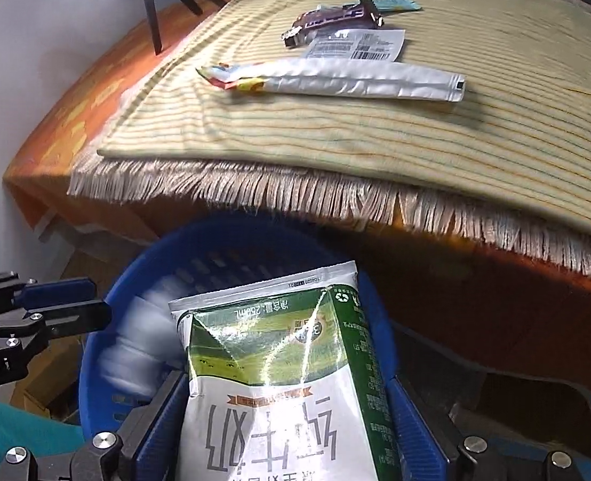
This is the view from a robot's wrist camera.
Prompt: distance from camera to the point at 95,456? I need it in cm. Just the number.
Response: 5.6

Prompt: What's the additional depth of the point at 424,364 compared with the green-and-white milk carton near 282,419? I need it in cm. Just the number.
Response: 27.9

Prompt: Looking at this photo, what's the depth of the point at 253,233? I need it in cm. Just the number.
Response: 24.4

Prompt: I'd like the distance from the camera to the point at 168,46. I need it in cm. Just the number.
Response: 43.1

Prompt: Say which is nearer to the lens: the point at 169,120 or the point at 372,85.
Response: point at 372,85

